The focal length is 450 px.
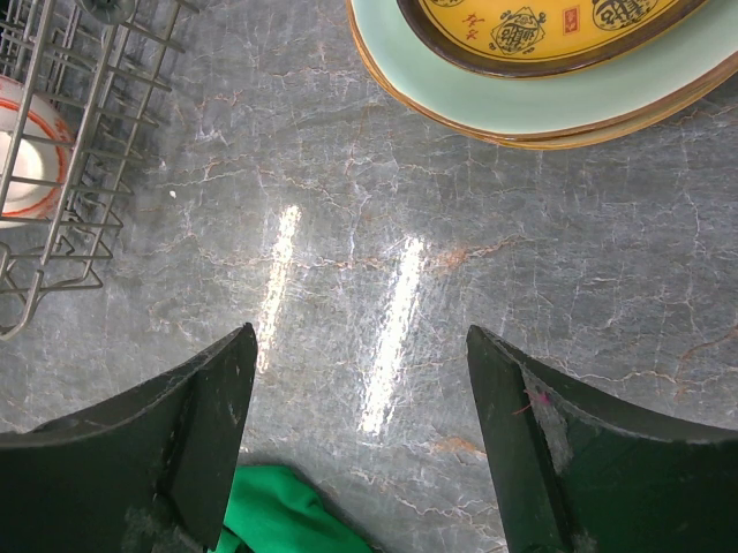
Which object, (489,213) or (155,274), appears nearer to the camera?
(489,213)

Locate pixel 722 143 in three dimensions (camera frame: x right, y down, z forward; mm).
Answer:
(143, -54, 180)

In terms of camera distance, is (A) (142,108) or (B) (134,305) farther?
(B) (134,305)

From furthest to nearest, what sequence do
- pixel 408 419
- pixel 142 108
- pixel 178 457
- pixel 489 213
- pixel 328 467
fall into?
1. pixel 142 108
2. pixel 328 467
3. pixel 408 419
4. pixel 489 213
5. pixel 178 457

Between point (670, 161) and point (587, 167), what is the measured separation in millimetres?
32

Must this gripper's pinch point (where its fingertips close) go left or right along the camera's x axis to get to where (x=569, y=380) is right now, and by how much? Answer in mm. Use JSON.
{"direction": "right", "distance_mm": 46}

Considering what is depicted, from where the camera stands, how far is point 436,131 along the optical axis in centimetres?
24.1

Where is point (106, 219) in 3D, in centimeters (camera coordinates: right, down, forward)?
(-23.0, -5.1, 39.5)

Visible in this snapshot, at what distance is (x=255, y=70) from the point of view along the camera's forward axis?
11.92 inches

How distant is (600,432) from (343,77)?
9.90 inches

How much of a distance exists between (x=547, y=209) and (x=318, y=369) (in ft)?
0.54

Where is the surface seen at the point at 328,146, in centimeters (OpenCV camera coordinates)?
(-2.4, -8.0, 27.6)

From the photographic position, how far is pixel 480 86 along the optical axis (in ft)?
0.64

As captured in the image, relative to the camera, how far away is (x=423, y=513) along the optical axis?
0.827 ft

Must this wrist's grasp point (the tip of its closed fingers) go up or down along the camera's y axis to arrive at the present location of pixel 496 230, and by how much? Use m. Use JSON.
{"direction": "up", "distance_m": 0.044}

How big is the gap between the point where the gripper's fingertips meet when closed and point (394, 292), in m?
0.11

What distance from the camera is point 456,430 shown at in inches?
9.48

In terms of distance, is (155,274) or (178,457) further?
(155,274)

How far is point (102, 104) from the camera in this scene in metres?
0.38

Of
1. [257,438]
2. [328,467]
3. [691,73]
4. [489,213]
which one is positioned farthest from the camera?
[257,438]

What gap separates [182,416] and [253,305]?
0.23m

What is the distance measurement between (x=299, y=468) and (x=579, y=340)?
0.634 feet

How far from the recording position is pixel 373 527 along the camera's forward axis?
26.9cm

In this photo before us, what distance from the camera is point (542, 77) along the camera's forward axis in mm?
180

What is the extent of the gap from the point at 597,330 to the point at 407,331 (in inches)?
3.78

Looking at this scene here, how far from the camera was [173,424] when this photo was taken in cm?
8.5

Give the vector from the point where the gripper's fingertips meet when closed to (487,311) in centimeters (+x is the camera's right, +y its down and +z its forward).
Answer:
(6.3, -0.3, 8.1)
